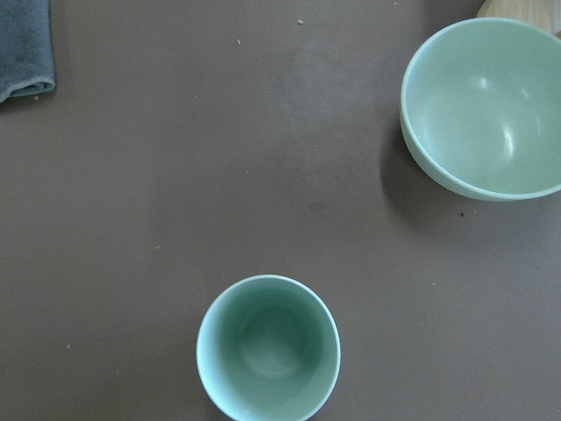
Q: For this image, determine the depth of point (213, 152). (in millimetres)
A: 329 mm
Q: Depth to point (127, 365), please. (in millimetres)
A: 292 mm
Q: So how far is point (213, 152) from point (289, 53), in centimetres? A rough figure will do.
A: 11 cm
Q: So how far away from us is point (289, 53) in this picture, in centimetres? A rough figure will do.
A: 35 cm
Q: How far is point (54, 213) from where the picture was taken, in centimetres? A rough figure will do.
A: 32 cm
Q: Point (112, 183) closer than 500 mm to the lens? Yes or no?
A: yes
